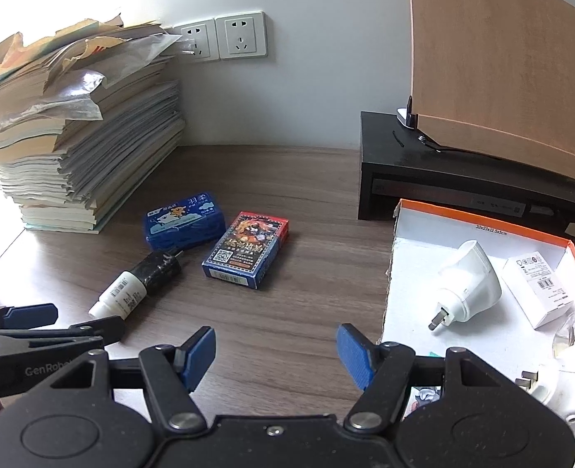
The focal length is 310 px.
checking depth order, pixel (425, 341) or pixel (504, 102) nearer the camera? pixel (425, 341)
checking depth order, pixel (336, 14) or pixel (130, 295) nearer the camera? pixel (130, 295)
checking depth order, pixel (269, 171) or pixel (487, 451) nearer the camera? pixel (487, 451)
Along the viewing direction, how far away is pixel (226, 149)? roughly 55.2 cm
